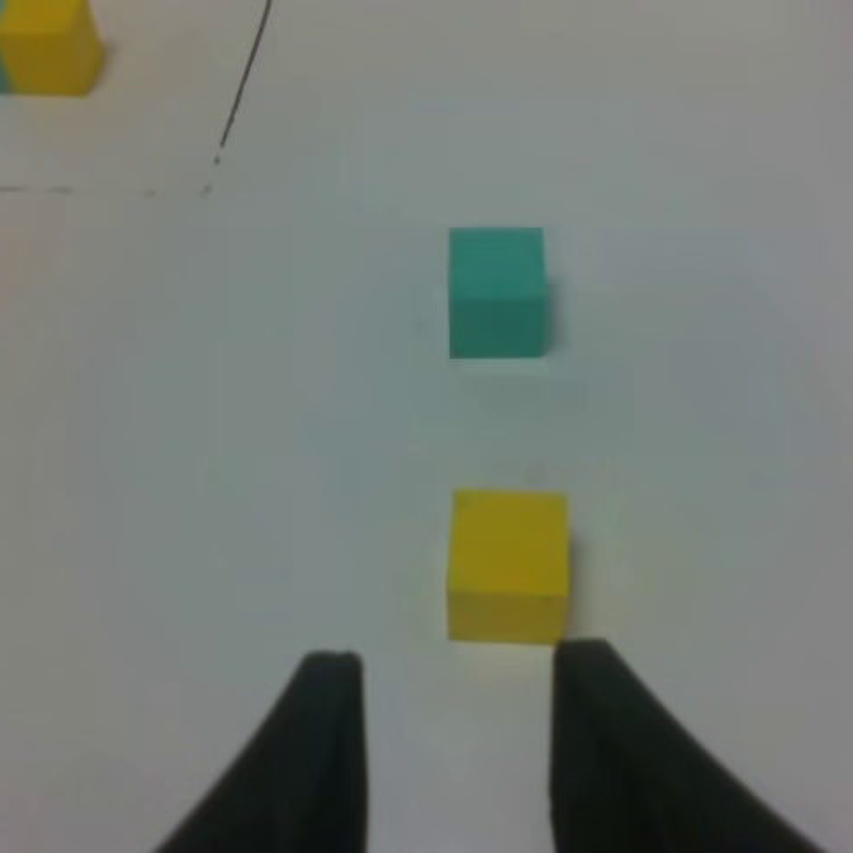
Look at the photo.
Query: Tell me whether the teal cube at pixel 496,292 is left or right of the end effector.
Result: right
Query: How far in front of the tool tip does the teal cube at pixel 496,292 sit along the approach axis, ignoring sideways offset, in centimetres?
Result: 30.3 centimetres
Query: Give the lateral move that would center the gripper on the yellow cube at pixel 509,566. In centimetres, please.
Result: right by 3.0 centimetres
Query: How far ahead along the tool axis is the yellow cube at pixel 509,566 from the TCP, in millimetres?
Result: 201 millimetres
